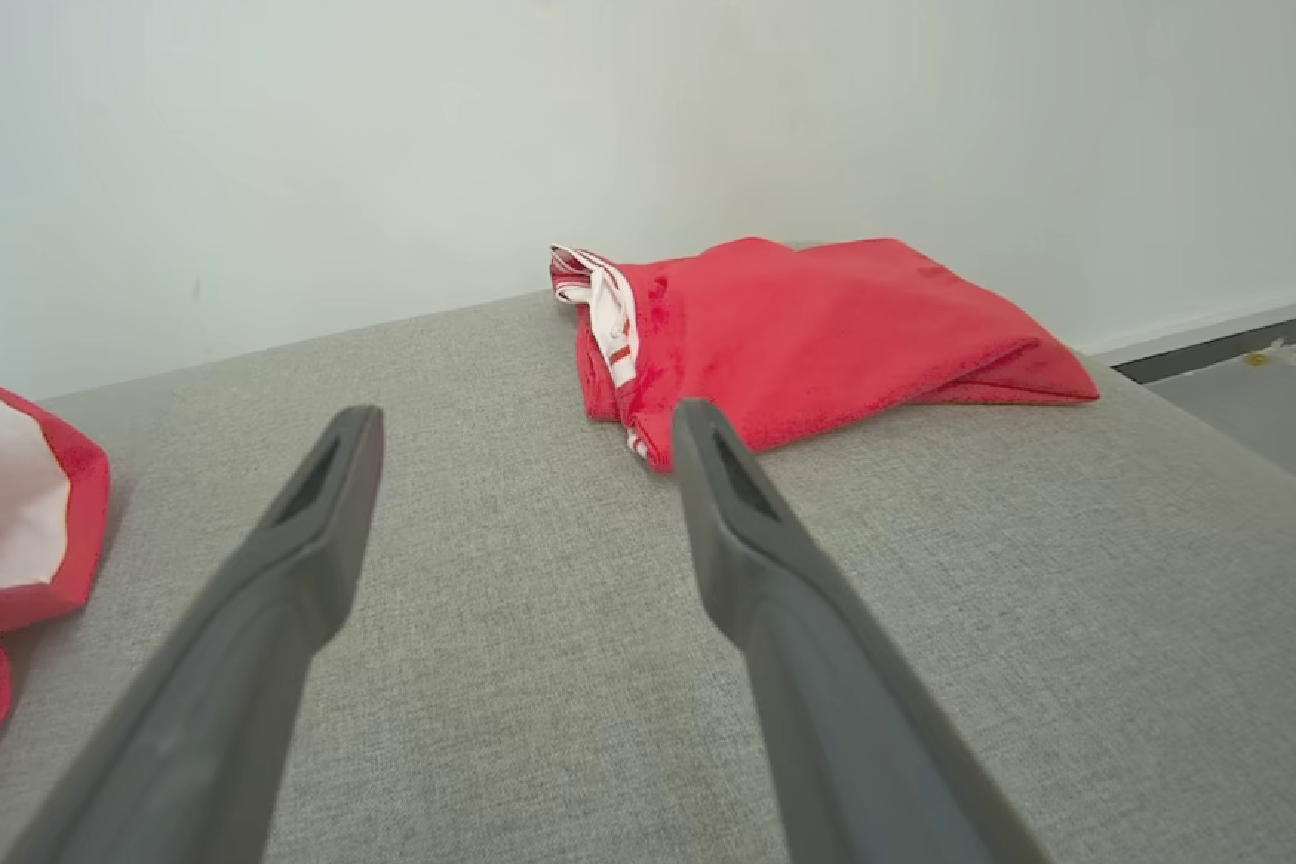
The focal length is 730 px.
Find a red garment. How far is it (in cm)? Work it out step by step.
Location: (811, 337)
Endpoints: (579, 360), (1057, 341)
Apparent size = sqrt((1057 - 579)**2 + (360 - 341)**2) = 478 px
Physical size ~ 19.6 cm
Distance = focal length * physical size / apparent size = 730 * 19.6 / 478 = 29.9 cm
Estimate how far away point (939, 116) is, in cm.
62.4
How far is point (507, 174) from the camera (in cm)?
58.0
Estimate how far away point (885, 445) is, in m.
0.277
